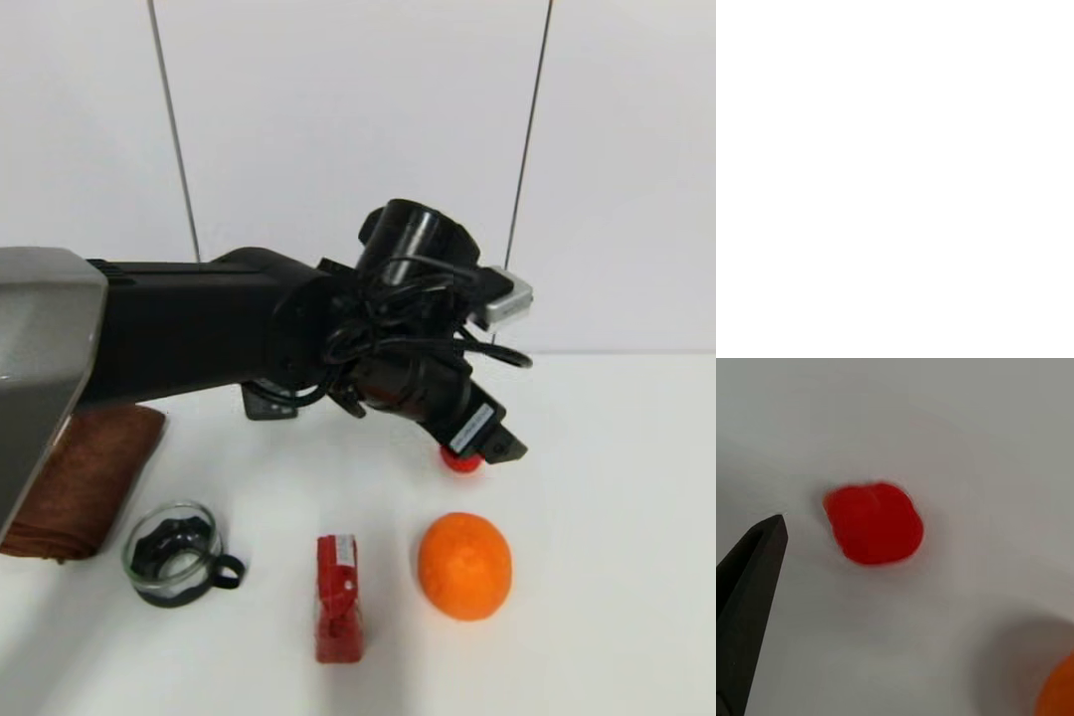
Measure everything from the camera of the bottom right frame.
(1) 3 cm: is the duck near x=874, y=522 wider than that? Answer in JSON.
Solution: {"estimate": true}
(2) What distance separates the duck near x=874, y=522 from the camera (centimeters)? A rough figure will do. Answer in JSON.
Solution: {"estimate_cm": 21}
